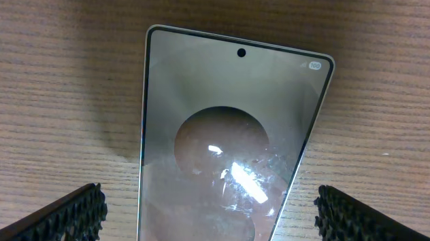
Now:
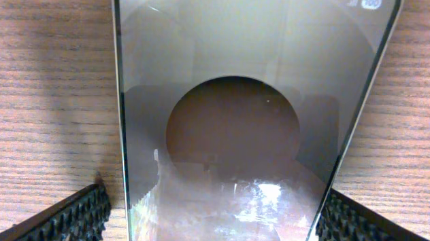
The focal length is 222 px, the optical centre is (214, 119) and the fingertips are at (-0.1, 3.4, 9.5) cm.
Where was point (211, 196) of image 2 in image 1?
[204, 191]
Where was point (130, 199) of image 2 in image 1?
[143, 189]
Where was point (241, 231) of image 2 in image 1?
[225, 218]
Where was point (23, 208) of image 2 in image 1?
[53, 195]
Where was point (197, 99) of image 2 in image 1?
[198, 120]
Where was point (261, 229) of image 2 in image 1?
[240, 216]
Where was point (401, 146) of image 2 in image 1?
[344, 159]
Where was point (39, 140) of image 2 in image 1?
[75, 143]
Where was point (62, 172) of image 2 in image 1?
[89, 168]
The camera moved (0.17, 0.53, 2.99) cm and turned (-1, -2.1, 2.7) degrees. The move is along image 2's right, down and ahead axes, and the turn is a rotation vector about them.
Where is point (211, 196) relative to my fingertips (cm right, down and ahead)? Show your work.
In image 1: (204, 191)
Lens distortion: small
Without the rotation = (204, 191) rotated by (1, 2.1, -2.7) degrees = (215, 187)
Parallax in y = 187 - 196 = -9 px, too small to triangulate
Depth ≈ 9.1 cm
Right of the camera = (x - centre x) · depth / focal length = (211 - 214) · 9.1 / 222 = -0.1 cm
Down from the camera = (y - centre y) · depth / focal length = (196 - 119) · 9.1 / 222 = 3.2 cm
From the fingertips = (right, down, depth) - fingertips = (-0.1, 3.2, 9.1) - (-0.1, 3.4, 9.5) = (0.0, -0.2, -0.4) cm
Is that point where the fingertips would close? yes
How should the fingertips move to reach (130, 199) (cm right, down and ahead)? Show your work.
In image 1: (143, 189)
Lens distortion: small
Without the rotation = (143, 189) rotated by (1, 2.1, -2.7) degrees = (155, 187)
Parallax in x = 155 - 130 = 25 px
Pixels from centre = 155 - 214 = -59 px
Depth = (focal length · move right - pixels from centre · move ahead) / parallax = (222 · 0.17 - (-59) · 2.99) / 25 = (37.74 - (-176.41)) / 25 = 214.15 / 25 = 8.6 cm
Right of the camera = (x - centre x) · depth / focal length = (130 - 214) · 8.6 / 222 = -3.3 cm
Down from the camera = (y - centre y) · depth / focal length = (199 - 119) · 8.6 / 222 = 3.1 cm
From the fingertips = (right, down, depth) - fingertips = (-3.3, 3.1, 8.6) - (-0.1, 3.4, 9.5) = (-3.2, -0.3, -0.9) cm
Is that point where the fingertips would close? maybe
